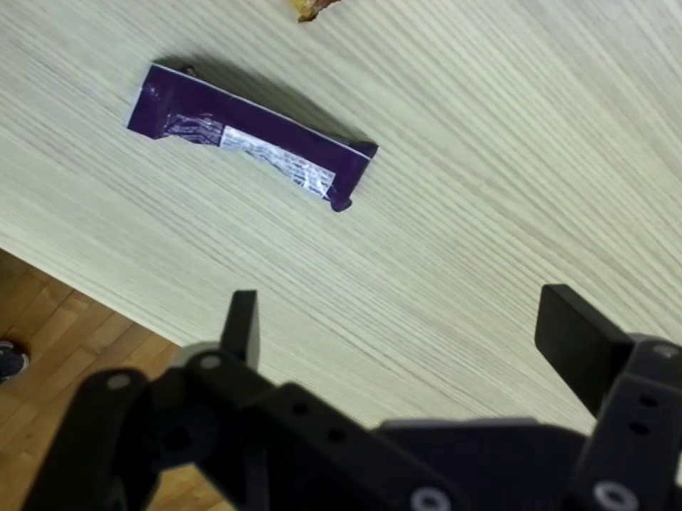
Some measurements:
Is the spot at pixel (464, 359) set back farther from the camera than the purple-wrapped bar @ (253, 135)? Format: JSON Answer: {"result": true}
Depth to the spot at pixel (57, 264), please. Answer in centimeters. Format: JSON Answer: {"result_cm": 37.0}
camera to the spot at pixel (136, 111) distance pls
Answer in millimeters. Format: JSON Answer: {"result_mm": 290}
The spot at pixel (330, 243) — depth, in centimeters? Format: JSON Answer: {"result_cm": 36.1}
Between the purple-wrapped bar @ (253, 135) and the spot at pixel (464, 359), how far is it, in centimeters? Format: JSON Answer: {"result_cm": 24.6}
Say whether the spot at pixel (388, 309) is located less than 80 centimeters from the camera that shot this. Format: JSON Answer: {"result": true}
